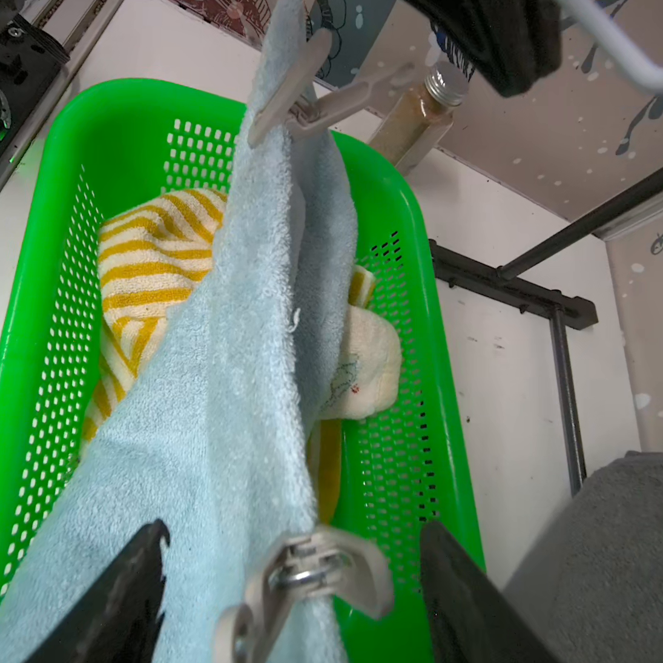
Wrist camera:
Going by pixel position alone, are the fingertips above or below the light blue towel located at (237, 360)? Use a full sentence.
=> In the image, the fingertips are below the light blue towel located at (237, 360).
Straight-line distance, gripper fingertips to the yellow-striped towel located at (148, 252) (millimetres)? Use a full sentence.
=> The yellow-striped towel located at (148, 252) sits 199 millimeters from the gripper's fingertips.
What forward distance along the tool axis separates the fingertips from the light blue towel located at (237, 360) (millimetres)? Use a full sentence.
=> The gripper's remaining advance to be level with the light blue towel located at (237, 360) is 78 millimeters.
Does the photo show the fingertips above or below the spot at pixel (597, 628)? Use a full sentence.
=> In the photo, the fingertips are above the spot at pixel (597, 628).
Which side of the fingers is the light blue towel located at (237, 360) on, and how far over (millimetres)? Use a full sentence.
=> In the left-right direction, the light blue towel located at (237, 360) is displaced from the claw by 24 millimeters to the left.
